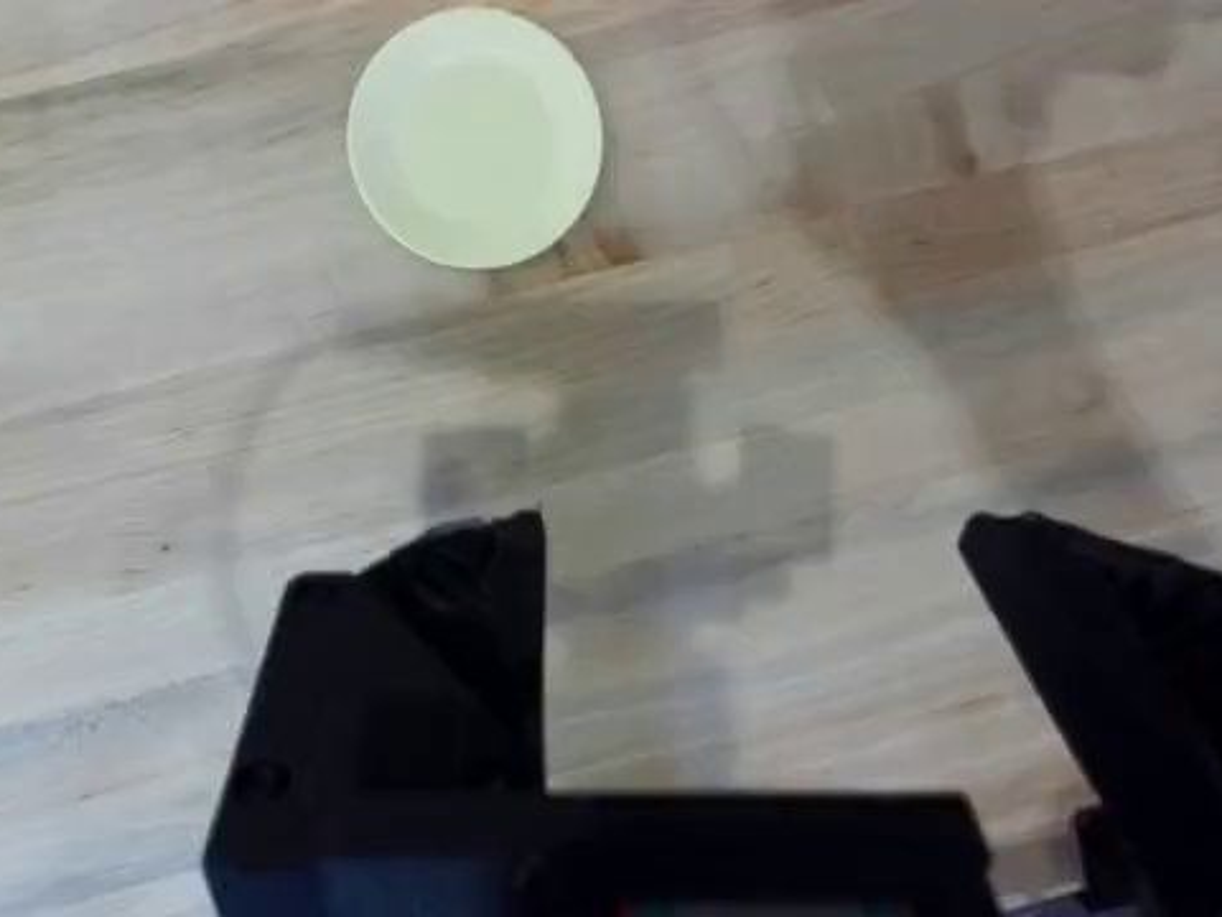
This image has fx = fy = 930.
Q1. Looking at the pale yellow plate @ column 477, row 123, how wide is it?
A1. 11.5 centimetres

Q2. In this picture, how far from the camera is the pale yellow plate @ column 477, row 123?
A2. It's roughly 42.2 centimetres from the lens.

